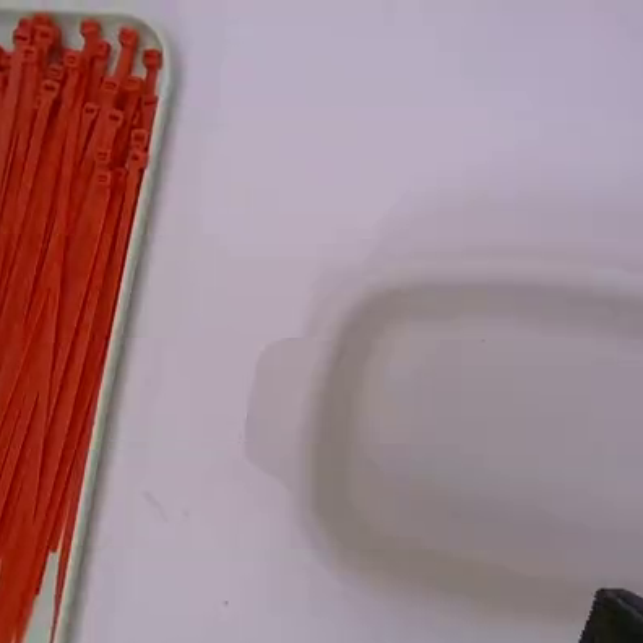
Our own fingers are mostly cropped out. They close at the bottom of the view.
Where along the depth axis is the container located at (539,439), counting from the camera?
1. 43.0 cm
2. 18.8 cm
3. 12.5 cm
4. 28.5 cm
4
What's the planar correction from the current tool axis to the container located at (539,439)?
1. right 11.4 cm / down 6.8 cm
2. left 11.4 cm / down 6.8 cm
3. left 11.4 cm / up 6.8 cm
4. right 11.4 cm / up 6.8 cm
1
